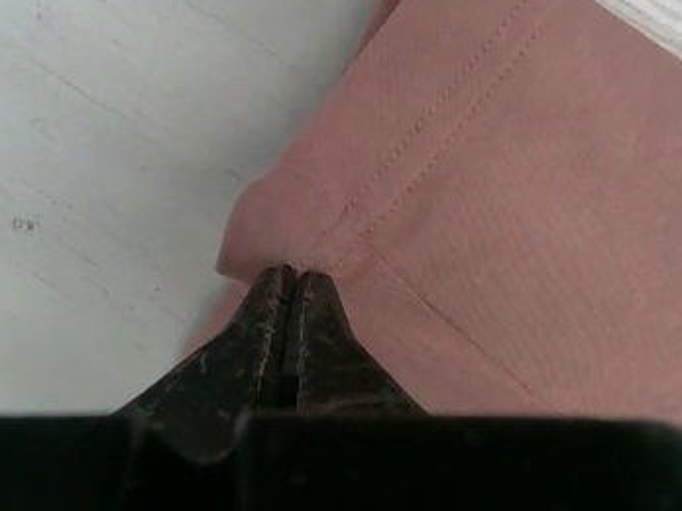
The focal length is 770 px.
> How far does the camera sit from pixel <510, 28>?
roughly 169 mm
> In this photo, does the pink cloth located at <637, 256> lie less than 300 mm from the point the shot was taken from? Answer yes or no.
yes
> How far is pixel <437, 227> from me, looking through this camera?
roughly 184 mm
